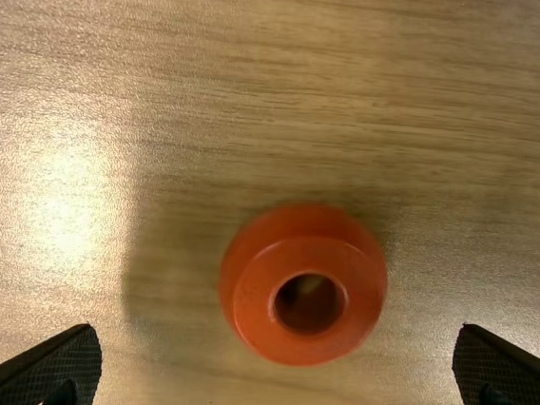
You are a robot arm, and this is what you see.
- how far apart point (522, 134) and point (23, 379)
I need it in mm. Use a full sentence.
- A straight line from point (522, 134) to point (23, 379) would be 131mm long.
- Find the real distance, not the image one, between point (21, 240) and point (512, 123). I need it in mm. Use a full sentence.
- The distance separating point (21, 240) and point (512, 123) is roughly 138mm.
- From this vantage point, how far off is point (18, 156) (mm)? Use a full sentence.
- The distance between the lens and point (18, 156) is 93mm.
